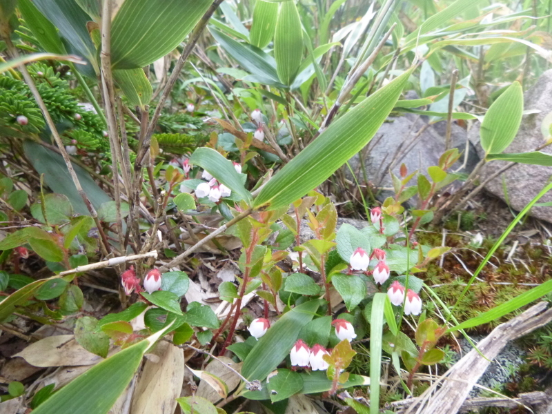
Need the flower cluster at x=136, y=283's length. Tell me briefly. It's 2.3 centimetres long.
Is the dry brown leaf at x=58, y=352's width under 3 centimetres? yes
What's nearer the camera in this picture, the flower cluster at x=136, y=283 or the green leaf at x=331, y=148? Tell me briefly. The green leaf sits closer.
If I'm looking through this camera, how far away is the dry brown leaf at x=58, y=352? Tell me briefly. 24.9 centimetres.
